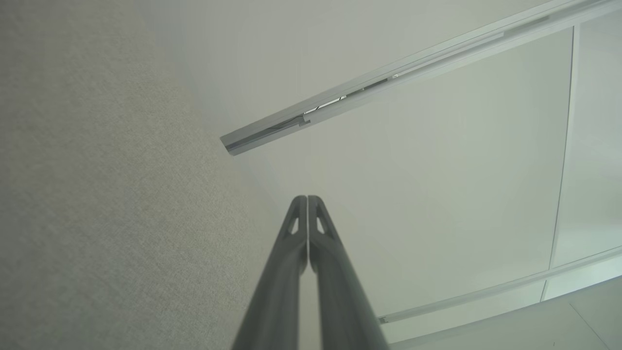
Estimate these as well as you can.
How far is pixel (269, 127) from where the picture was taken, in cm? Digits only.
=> 69.1
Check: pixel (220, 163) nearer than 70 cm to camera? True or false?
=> true
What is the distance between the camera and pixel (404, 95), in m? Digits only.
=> 0.672
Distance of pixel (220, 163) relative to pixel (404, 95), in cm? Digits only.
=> 57.0
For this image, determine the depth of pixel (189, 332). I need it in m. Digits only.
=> 0.188
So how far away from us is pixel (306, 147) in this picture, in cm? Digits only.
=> 72.9
